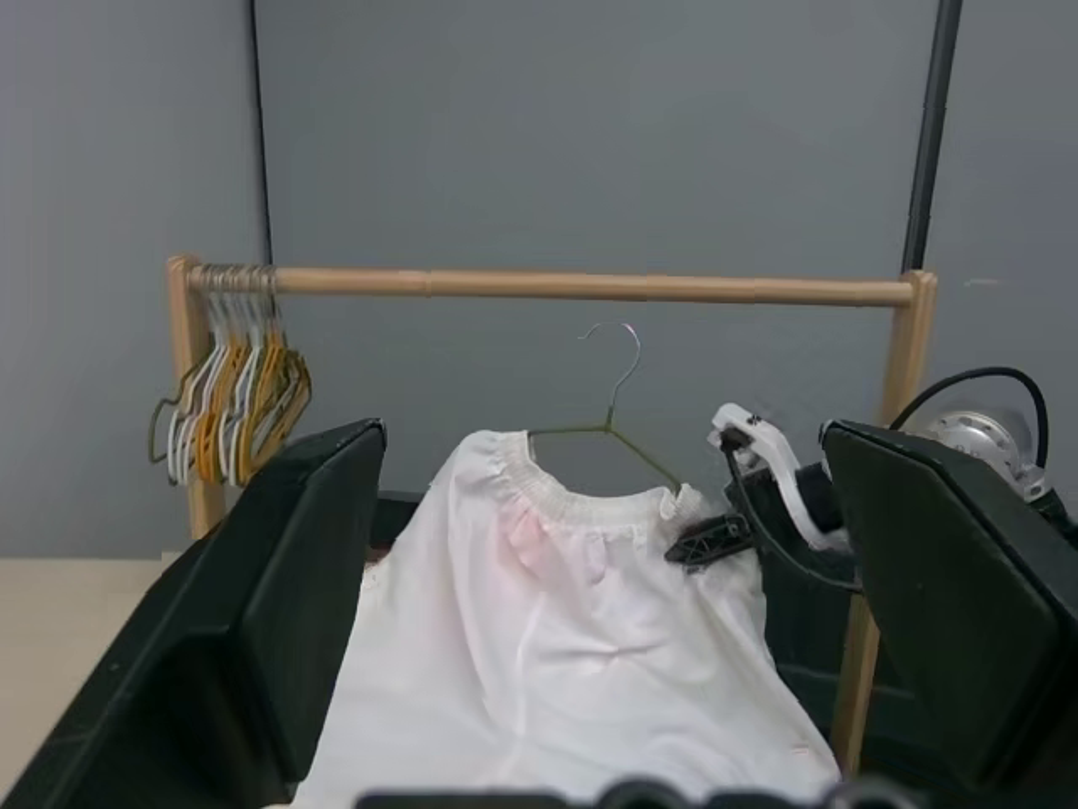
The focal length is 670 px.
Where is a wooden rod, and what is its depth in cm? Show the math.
Position in the image: (293, 278)
Edges: (276, 279), (911, 294)
Span in the image = sqrt((911 - 276)^2 + (294 - 279)^2) = 635 px
Actual span: about 59.9 cm
Depth = focal length * actual span / span in the image = 670 * 59.9 / 635 = 63.2 cm
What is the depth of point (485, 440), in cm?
54.3
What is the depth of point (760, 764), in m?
0.43
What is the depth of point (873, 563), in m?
0.09
